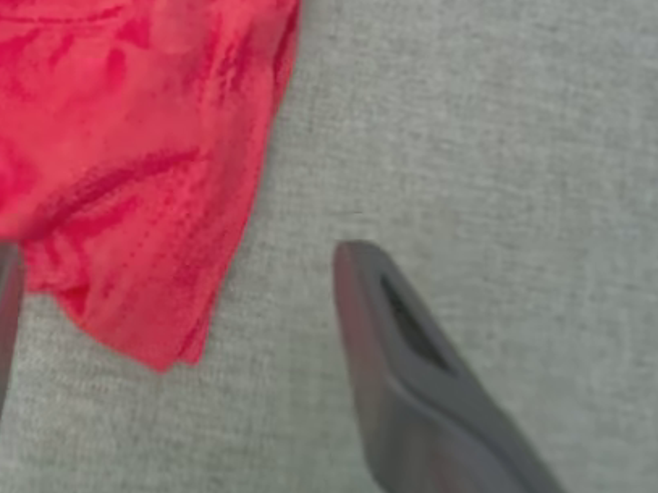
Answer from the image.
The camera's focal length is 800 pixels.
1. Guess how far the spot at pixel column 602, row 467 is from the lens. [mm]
170 mm
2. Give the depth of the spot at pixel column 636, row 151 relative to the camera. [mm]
182 mm
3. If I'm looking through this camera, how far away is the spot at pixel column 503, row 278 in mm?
171 mm
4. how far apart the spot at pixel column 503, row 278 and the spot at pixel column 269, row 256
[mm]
48 mm
